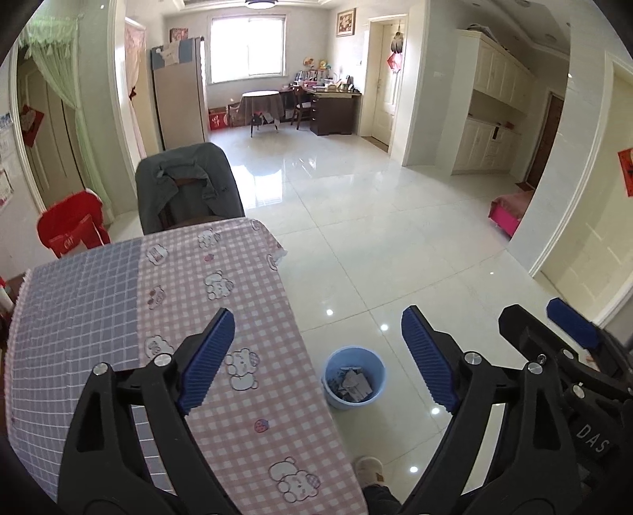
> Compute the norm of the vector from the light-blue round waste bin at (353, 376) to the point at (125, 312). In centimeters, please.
87 centimetres.
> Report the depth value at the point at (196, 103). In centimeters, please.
284 centimetres.
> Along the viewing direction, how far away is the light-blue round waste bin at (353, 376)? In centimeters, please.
92 centimetres.
